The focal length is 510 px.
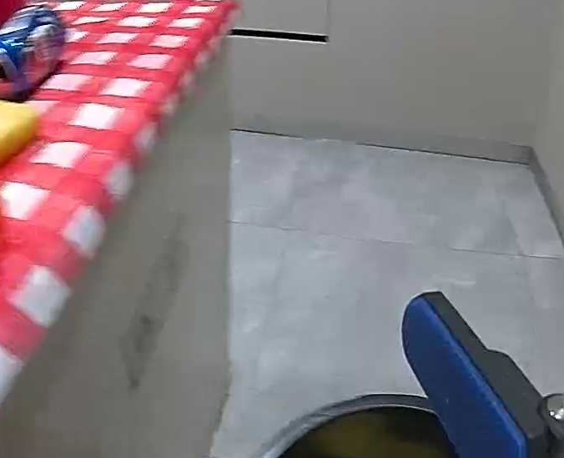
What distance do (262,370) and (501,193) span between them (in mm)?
1121

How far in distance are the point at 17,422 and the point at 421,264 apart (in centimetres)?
139.4

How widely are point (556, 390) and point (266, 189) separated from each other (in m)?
1.122

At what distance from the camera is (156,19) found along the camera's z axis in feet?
1.784

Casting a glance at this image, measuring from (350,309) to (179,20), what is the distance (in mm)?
987

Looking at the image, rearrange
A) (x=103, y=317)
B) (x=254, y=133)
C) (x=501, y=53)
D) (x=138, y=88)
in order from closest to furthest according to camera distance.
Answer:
(x=103, y=317) → (x=138, y=88) → (x=501, y=53) → (x=254, y=133)

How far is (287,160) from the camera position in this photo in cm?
186.0

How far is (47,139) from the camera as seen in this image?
340 millimetres

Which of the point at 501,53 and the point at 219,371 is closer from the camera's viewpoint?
the point at 219,371

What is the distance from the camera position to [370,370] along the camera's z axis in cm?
122.1

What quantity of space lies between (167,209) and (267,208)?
1.181 m

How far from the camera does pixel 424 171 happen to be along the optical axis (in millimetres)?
1863

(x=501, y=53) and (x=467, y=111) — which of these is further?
(x=467, y=111)

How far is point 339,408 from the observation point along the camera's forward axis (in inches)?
16.54

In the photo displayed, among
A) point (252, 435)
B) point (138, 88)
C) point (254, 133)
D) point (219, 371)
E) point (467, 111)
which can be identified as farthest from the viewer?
point (254, 133)

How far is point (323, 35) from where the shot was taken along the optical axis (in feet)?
5.519

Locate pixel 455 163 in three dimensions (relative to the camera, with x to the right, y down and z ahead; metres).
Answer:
(0.682, -0.234, 1.915)

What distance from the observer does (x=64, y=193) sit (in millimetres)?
298

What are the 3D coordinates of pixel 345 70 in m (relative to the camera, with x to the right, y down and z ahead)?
(0.239, -0.555, 1.763)

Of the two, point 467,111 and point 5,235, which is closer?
point 5,235

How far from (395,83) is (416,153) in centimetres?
30.9

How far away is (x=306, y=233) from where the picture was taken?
158.0 cm

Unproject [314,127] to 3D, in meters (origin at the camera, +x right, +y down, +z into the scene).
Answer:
(0.127, -0.384, 1.933)
